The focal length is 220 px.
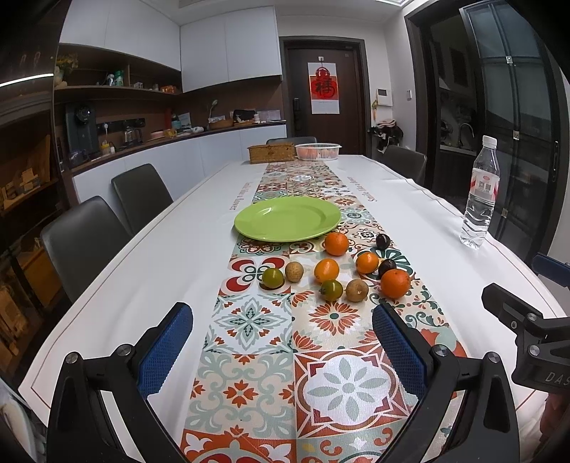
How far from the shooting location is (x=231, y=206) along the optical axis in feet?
1.927

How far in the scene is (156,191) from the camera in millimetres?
1104

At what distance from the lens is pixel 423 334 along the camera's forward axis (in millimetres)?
194

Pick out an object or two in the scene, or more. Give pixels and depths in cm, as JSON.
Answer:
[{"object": "wicker box", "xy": [273, 153], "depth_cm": 115.2}, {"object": "empty green plate", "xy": [287, 218], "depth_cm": 47.4}, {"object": "white basket", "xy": [318, 151], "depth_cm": 112.4}]

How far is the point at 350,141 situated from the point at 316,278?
2.560 metres

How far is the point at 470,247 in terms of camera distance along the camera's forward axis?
323mm

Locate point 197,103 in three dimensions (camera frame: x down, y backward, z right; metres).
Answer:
(-1.562, -1.975, -0.961)

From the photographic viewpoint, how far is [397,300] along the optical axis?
0.248 m

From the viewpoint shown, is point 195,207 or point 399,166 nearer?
point 195,207

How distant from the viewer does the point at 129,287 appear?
30.7 centimetres

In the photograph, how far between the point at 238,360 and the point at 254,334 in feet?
0.121

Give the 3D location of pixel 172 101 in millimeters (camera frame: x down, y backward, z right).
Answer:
(-1577, -1860, -1238)

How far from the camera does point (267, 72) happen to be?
1619 mm

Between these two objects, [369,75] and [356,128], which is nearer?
[369,75]

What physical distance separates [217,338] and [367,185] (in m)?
0.651

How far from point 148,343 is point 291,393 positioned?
0.489 ft

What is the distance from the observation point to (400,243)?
361 mm

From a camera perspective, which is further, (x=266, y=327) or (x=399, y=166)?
(x=399, y=166)
